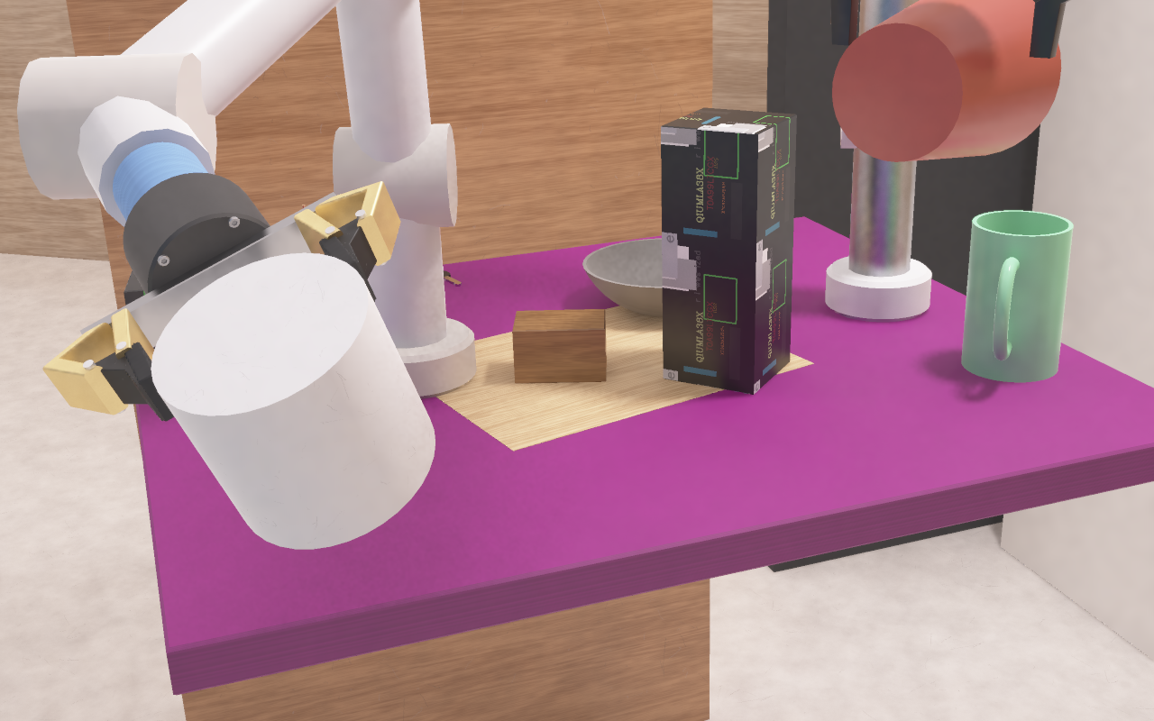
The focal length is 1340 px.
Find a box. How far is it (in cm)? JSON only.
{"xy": [728, 247], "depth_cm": 95.1}
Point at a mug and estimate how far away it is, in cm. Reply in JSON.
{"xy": [1016, 295], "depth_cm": 96.5}
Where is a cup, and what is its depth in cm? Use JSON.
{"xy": [945, 81], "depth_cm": 59.3}
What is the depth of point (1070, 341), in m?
2.132
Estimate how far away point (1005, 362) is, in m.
0.985
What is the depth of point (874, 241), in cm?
111.0
